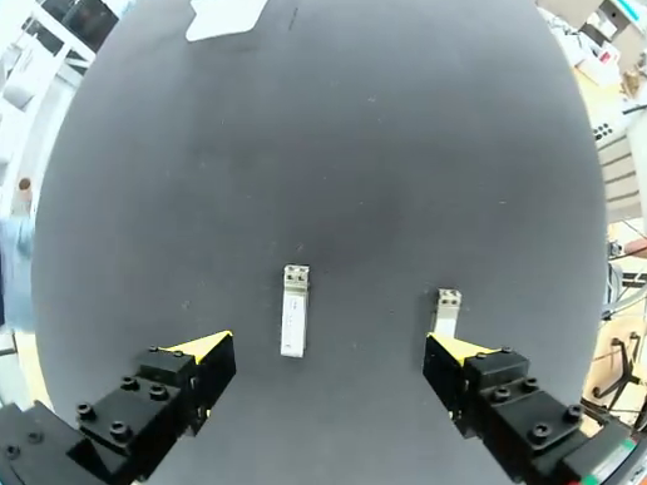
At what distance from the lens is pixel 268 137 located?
0.169 m

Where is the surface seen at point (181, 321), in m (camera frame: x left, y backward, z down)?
(0.100, -0.160, 0.055)

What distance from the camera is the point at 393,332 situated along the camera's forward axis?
14.9 centimetres

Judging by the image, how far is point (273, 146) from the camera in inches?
6.62

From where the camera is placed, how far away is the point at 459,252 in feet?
0.494

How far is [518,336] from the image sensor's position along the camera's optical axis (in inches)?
5.50

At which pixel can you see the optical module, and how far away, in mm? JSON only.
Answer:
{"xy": [294, 310], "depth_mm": 149}

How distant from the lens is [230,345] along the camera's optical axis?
0.099m

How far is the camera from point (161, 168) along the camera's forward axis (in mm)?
175

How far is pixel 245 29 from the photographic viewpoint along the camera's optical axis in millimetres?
183

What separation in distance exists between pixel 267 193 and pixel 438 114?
0.437 feet

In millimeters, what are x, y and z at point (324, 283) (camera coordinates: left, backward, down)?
(0, -156, 25)

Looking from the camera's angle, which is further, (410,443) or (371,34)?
(371,34)

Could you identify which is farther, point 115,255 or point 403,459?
point 115,255

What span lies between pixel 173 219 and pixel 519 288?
0.819 ft

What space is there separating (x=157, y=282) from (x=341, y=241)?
0.136m

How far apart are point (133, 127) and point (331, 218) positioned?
20.9cm
